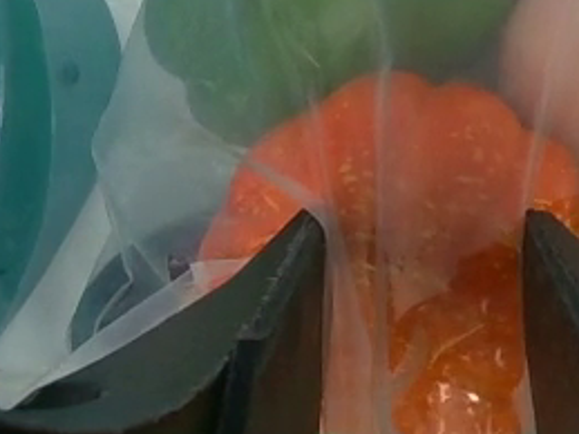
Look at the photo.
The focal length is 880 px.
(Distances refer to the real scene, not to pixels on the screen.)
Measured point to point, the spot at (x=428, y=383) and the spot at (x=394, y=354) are 0.7 cm apart.
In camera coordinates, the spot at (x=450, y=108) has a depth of 15.2 cm.
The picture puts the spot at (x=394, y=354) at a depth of 14.9 cm.
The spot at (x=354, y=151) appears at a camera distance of 15.4 cm.
